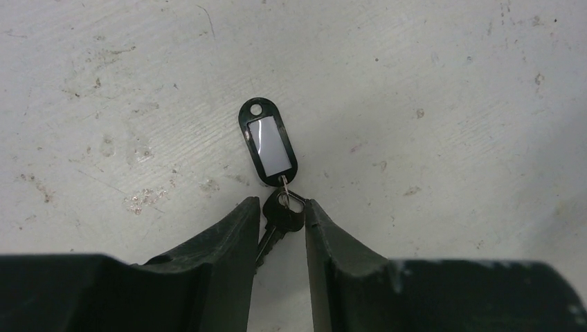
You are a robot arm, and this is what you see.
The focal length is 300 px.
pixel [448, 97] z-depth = 17 centimeters
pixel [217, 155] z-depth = 16 centimeters
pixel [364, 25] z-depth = 16 centimeters
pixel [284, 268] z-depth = 17 centimeters
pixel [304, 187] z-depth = 16 centimeters
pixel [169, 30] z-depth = 15 centimeters
